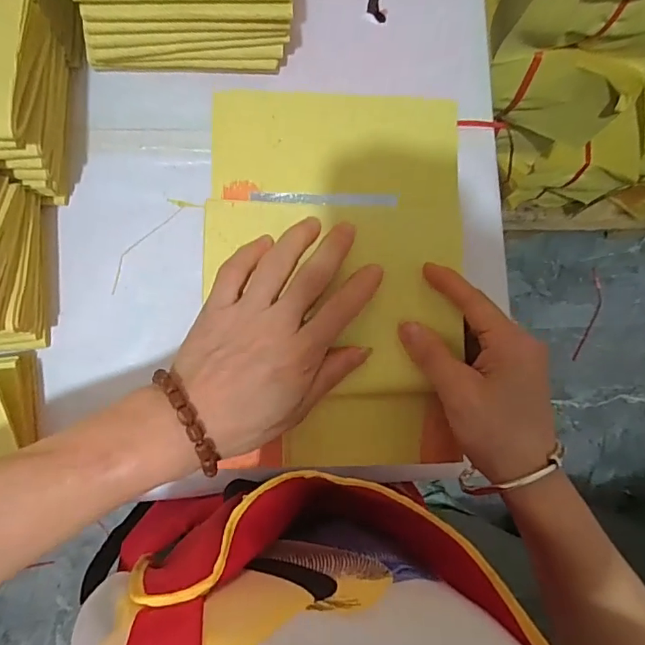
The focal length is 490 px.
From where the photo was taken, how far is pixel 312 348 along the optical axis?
272 millimetres

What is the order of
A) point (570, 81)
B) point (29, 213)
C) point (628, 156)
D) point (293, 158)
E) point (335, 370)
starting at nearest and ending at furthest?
1. point (335, 370)
2. point (293, 158)
3. point (29, 213)
4. point (570, 81)
5. point (628, 156)

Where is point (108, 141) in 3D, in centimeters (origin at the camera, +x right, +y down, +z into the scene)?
(-19.1, -16.2, 44.0)

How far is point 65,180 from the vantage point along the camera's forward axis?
1.404 feet

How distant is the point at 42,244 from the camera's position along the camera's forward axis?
415mm

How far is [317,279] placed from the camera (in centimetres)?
27.9

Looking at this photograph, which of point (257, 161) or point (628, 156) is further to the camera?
point (628, 156)

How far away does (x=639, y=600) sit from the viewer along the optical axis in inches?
10.32

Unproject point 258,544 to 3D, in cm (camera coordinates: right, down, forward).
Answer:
(-3.1, 10.6, 23.4)

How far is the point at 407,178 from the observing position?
312 mm

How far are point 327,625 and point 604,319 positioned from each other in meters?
1.527

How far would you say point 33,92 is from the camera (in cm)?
35.3

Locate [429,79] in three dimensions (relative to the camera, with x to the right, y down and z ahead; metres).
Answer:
(0.104, -0.237, 0.479)

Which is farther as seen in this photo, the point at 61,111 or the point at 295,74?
the point at 295,74

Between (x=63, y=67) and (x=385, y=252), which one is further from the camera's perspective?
(x=63, y=67)

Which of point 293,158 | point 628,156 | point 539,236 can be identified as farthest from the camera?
point 539,236

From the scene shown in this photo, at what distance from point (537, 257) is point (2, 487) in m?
1.427

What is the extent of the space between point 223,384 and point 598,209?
4.583 ft

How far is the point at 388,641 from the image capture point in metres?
0.173

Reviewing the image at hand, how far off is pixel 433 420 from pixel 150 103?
0.374 metres

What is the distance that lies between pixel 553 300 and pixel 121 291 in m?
1.311

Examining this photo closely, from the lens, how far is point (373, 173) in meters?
0.313

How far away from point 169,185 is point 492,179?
0.993 feet
